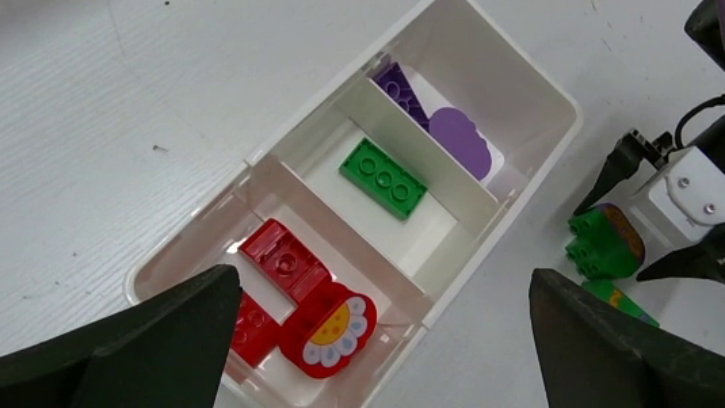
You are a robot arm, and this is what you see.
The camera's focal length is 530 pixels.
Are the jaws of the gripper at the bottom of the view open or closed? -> The gripper's jaws are open.
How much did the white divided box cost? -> I can't tell from the photo.
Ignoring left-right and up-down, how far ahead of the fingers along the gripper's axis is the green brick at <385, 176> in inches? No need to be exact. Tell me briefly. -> 8 inches in the pointing direction.
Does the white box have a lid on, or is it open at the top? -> The white box is open at the top.
